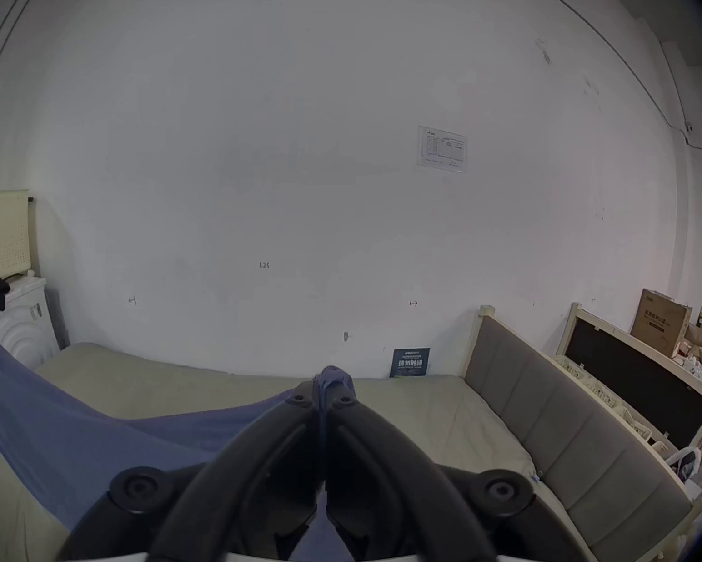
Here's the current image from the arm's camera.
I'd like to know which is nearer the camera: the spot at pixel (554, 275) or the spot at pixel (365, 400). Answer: the spot at pixel (365, 400)
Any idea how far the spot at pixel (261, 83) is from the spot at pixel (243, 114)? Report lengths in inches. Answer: 5.8 inches
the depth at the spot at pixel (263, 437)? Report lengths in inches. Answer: 2.6 inches
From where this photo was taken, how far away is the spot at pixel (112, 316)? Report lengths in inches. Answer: 34.3 inches
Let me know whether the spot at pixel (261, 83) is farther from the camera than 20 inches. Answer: yep
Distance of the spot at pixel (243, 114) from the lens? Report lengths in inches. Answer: 30.3 inches
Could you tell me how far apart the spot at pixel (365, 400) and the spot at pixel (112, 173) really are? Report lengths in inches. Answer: 56.5 inches
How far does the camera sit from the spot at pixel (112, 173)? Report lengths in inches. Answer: 28.3 inches
